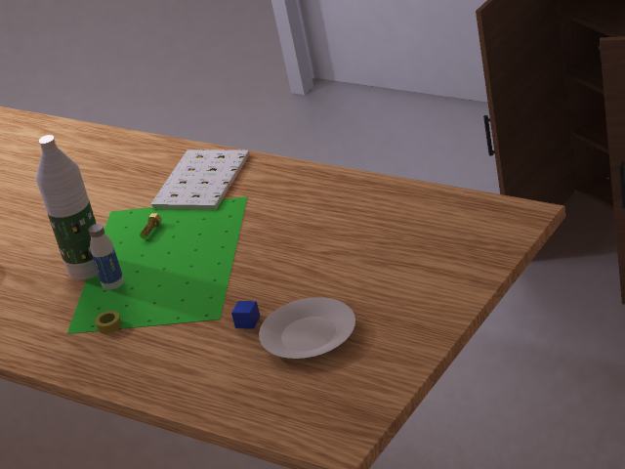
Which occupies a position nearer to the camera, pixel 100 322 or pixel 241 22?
pixel 100 322

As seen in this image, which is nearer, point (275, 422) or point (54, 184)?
point (275, 422)

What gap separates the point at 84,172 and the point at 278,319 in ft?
2.750

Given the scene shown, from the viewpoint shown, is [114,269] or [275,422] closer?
[275,422]

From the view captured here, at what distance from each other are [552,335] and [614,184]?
0.413 m

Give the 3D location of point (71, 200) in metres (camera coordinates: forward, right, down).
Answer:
(2.962, -0.478, -0.067)

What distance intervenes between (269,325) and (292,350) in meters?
0.084

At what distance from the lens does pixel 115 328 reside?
9.475 feet

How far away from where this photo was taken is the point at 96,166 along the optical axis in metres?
3.449

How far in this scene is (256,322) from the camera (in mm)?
2824

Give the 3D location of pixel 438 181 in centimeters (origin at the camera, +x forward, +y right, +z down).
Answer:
(433.4, 36.7, -15.5)

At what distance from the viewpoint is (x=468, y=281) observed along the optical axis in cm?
281.5

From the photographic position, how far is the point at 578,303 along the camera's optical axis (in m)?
3.742

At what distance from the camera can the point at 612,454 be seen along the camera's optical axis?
10.750ft

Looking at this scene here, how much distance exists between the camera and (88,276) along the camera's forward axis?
120.34 inches

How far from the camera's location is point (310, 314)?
2811 mm

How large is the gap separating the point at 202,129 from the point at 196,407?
7.556 feet
